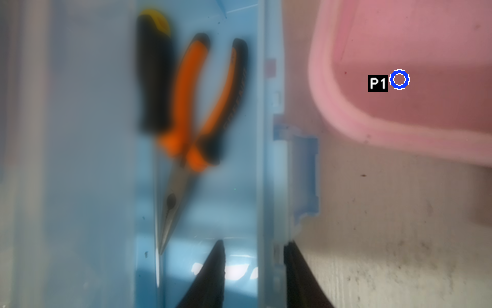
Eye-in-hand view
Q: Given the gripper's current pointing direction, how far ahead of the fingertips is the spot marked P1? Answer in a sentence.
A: Depth-wise, along the approach, the spot marked P1 lies in front of the fingers by 2.2 inches.
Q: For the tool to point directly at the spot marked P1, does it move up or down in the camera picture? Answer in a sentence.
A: In this camera frame, the fingers aim at the spot marked P1 once they move up.
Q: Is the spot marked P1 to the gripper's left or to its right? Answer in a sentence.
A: Horizontally, the spot marked P1 is offset from the gripper to the right.
